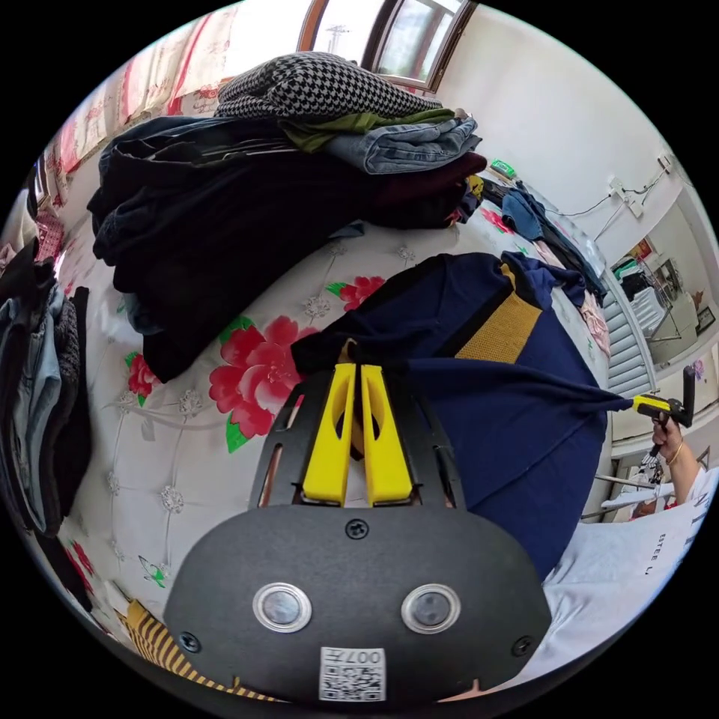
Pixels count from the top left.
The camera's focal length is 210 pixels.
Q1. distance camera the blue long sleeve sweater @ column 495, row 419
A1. 217 mm

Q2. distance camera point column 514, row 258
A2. 340 mm

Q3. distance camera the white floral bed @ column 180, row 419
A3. 169 mm

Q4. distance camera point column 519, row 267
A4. 332 mm

